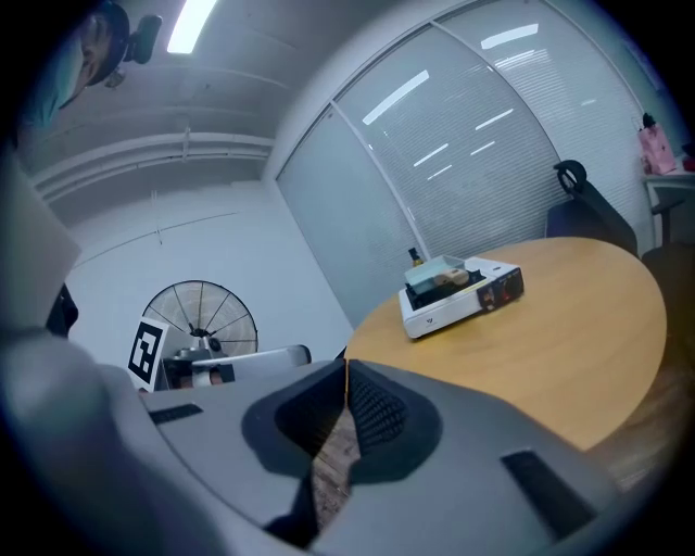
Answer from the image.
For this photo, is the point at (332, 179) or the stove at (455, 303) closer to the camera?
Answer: stove at (455, 303)
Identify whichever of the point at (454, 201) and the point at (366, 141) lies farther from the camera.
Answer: point at (366, 141)
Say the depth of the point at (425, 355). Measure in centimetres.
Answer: 33.4
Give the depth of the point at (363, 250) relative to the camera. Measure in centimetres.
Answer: 144.0
